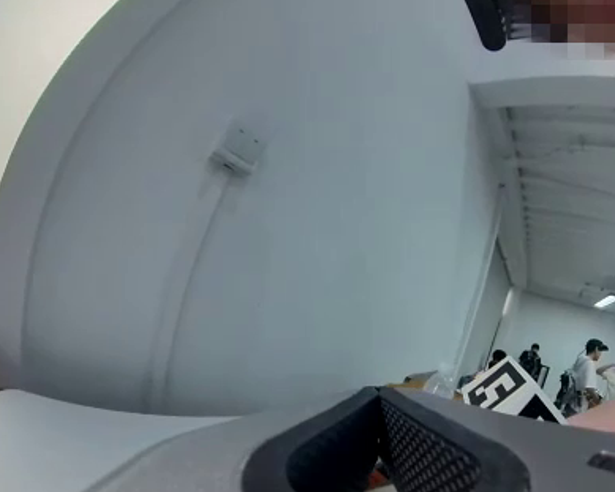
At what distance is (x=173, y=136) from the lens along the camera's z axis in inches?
16.47

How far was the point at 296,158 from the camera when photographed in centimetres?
56.8

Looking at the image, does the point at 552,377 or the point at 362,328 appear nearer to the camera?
the point at 362,328

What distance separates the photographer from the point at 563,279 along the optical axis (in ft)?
8.09

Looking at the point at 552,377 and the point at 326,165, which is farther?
the point at 552,377

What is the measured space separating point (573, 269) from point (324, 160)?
4117 mm

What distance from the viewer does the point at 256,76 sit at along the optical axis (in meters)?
0.49

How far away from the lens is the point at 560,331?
8.408 feet

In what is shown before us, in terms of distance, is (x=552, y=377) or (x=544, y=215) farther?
(x=552, y=377)

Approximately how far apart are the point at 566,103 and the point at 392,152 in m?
1.13

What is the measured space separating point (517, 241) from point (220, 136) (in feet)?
11.12

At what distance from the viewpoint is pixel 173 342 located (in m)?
0.45

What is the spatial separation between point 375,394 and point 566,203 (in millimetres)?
2845

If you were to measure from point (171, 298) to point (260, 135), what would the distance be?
0.37 meters

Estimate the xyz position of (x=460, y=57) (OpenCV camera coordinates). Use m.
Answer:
(0.792, -1.136, 1.013)

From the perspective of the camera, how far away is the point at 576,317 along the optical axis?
95.67 inches

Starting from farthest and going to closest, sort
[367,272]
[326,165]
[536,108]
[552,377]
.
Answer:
1. [552,377]
2. [536,108]
3. [367,272]
4. [326,165]

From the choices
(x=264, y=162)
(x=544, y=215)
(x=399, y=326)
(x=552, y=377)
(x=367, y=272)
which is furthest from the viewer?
(x=552, y=377)

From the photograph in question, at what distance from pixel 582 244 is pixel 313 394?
343.1 cm

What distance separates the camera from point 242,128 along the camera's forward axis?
18.29 inches

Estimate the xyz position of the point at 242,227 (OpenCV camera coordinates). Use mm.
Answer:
(-136, -40, 516)

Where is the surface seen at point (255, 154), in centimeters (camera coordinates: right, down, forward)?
(-10.8, -18.3, 48.3)

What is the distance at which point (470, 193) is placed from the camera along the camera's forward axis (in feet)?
4.05
